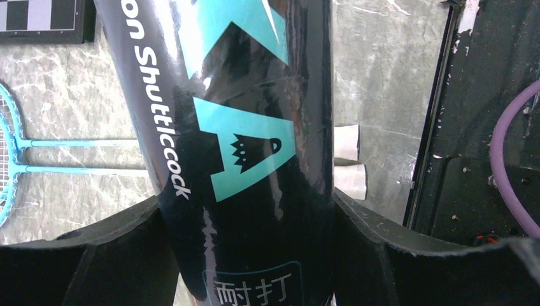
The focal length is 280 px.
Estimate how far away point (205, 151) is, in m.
0.07
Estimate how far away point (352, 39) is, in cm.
25.1
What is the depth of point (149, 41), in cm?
6.1
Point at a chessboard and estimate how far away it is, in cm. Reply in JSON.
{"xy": [38, 21], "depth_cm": 32.2}
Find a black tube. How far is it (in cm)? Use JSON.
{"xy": [223, 63], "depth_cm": 6.2}
